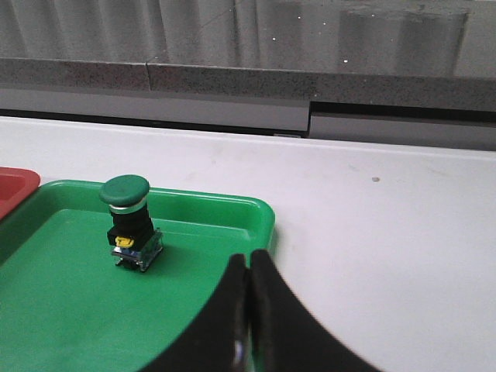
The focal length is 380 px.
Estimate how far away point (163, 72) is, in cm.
52.0
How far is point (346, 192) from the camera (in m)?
0.428
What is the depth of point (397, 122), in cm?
51.1
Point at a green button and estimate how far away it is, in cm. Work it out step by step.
Pixel: (125, 190)
Edge pixels: (100, 190), (148, 190)
Span in the image = 148 − 100 = 48 px
Actual span ≈ 3.7 cm
Depth = focal length × actual span ÷ span in the image = 380 × 3.7 ÷ 48 = 29.3 cm
